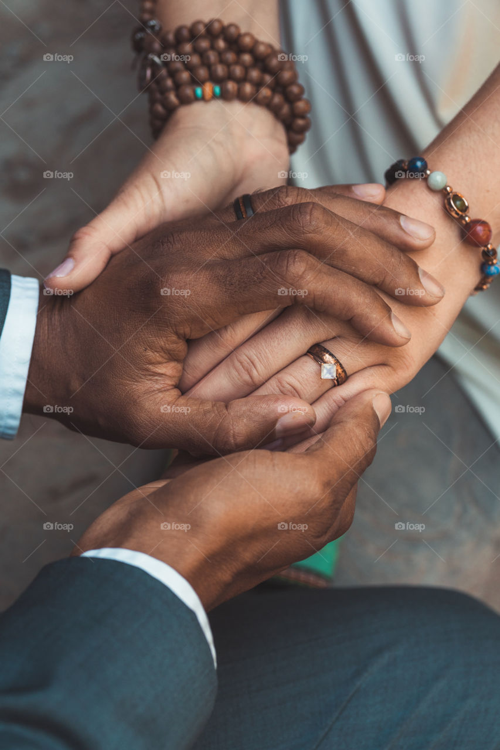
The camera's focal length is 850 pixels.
* **nearer the camera, the spot at column 23, row 351 or the white shirt cuff at pixel column 163, row 578:** white shirt cuff at pixel column 163, row 578
* **nearer the camera, the spot at column 13, row 398 or the spot at column 100, row 583:** spot at column 100, row 583
* **the spot at column 481, row 146 depth (centimetres):** 50.7
